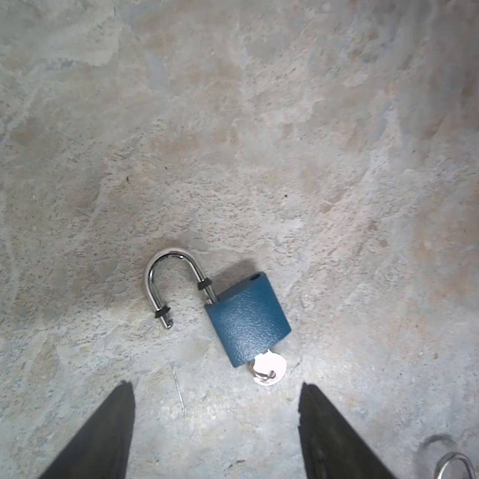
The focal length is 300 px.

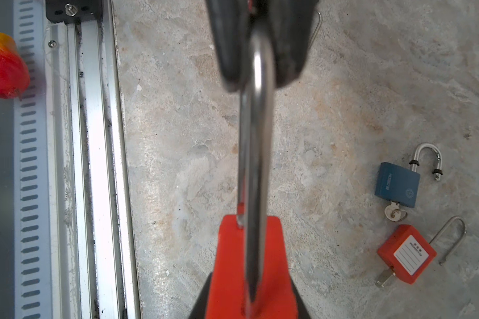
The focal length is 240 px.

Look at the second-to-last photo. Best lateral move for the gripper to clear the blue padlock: left.
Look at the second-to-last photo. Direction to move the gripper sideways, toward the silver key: right.
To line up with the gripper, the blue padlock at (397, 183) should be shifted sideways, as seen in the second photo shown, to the left.
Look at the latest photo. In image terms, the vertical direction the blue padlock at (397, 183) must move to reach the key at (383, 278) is down.
